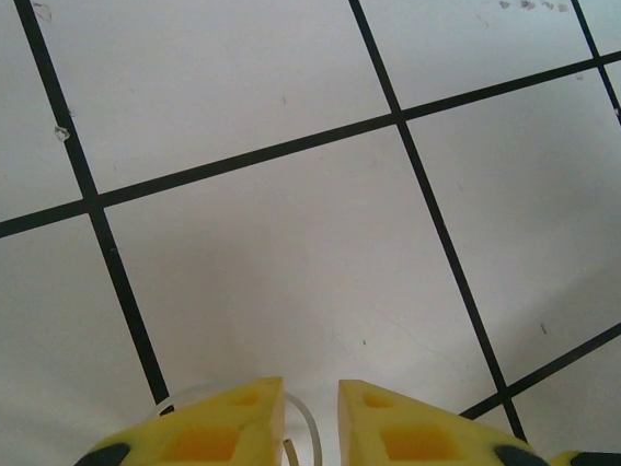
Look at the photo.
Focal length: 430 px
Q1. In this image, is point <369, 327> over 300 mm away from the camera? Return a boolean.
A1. false

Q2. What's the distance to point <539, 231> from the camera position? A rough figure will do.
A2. ~158 mm

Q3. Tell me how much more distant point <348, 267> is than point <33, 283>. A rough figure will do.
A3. ~26 mm

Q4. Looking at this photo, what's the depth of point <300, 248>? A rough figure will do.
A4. ~131 mm

